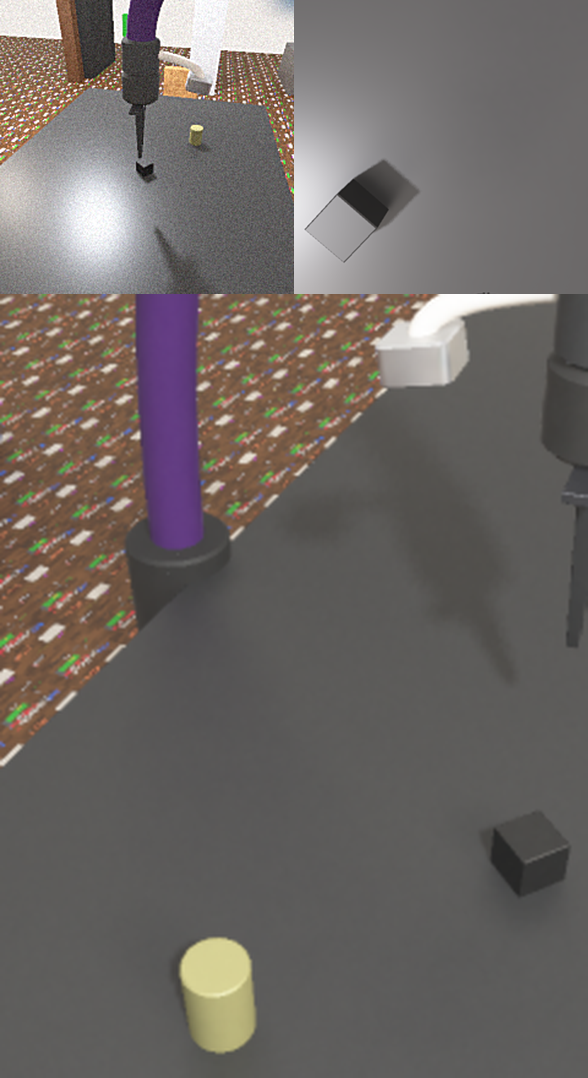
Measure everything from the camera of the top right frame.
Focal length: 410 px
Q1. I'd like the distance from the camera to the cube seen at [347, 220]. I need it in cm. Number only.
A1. 25.1

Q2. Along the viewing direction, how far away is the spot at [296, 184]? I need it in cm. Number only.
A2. 28.3

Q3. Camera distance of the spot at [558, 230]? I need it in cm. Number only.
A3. 27.2

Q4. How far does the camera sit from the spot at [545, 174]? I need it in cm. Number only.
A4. 26.4

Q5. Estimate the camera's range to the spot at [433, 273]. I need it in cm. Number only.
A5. 28.8

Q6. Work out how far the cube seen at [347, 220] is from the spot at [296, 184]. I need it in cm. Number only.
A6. 5.6

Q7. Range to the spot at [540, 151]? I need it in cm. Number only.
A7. 26.1

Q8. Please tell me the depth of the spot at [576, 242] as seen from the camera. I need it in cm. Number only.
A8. 27.2

